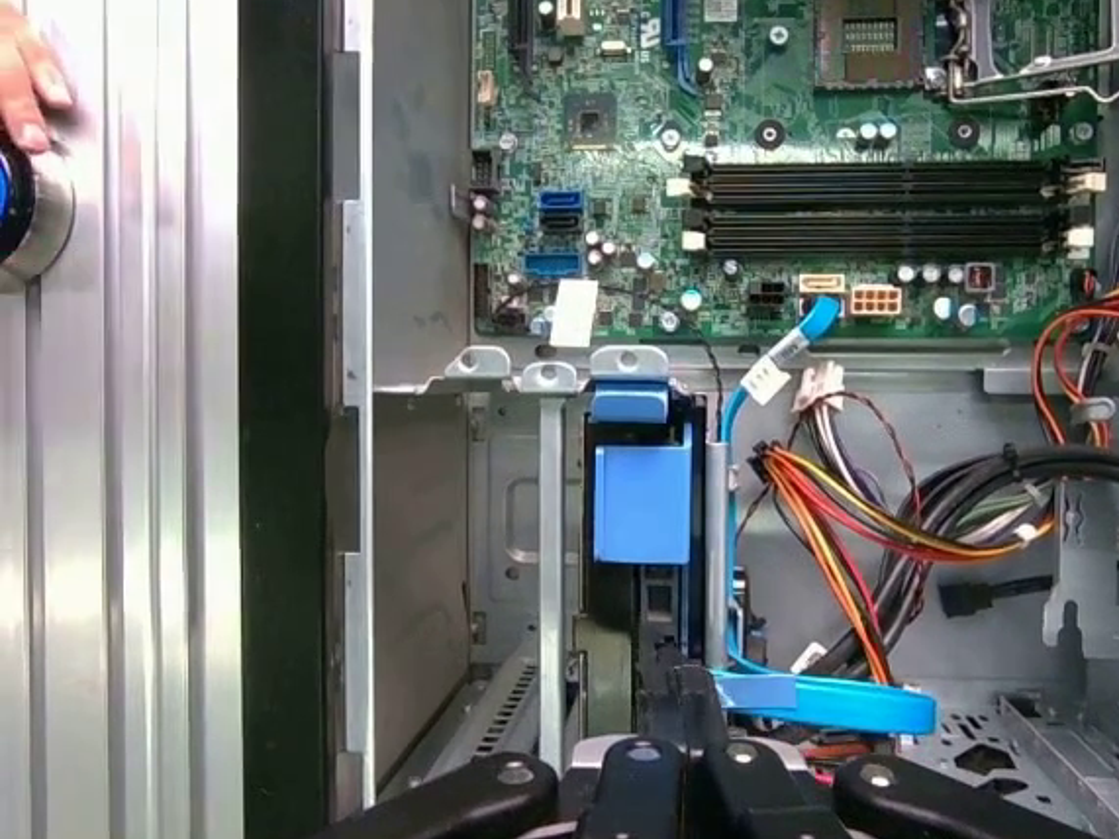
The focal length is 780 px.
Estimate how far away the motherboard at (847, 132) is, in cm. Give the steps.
Actual span ≈ 24.4 cm
Edges: (473, 132), (1098, 132)
Span in the image = 1098 − 473 = 625 px
Distance = focal length × actual span / span in the image = 780 × 24.4 / 625 = 30.5 cm
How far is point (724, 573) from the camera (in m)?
0.18
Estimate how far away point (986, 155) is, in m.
0.30
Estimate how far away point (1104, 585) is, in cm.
25.7
